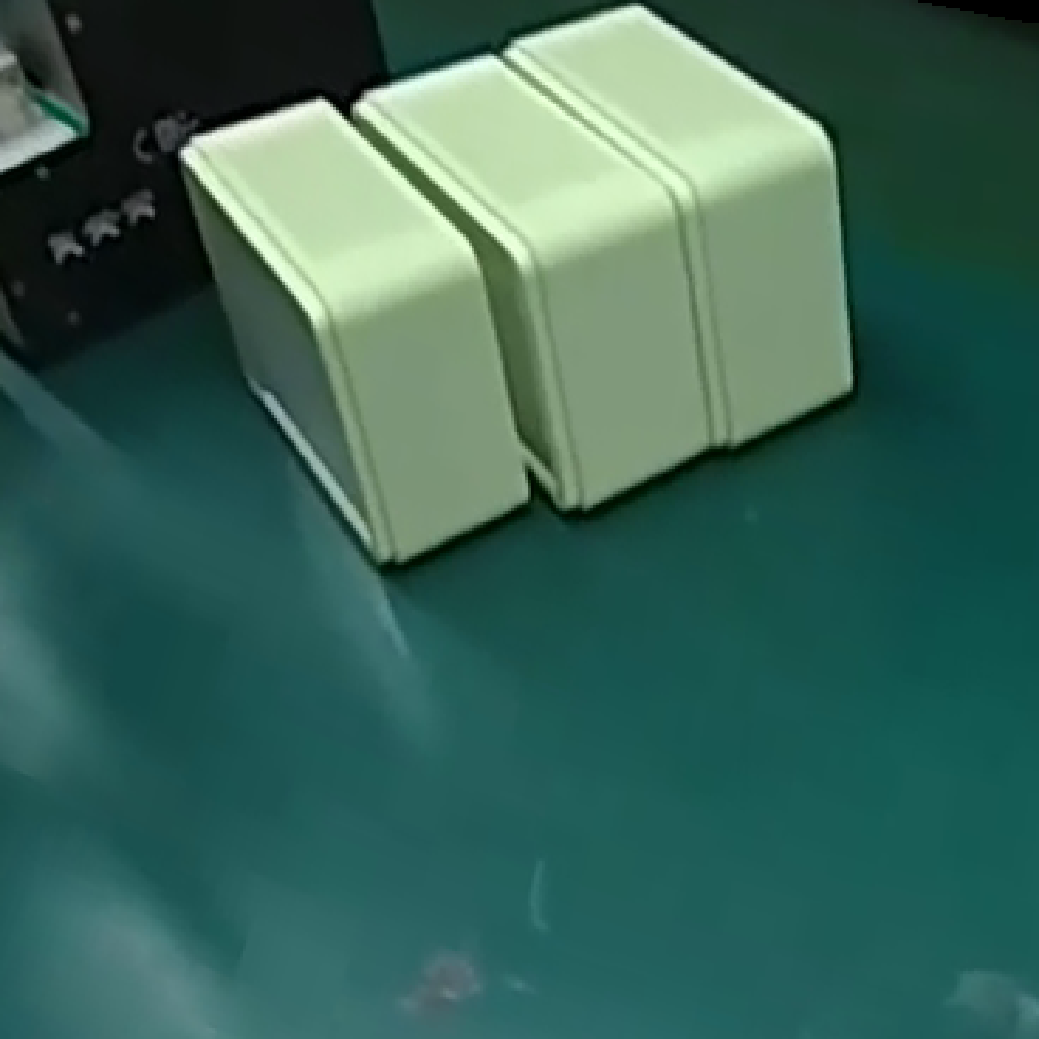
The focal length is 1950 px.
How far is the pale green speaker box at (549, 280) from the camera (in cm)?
65.7
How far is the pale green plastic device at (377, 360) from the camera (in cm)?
65.1
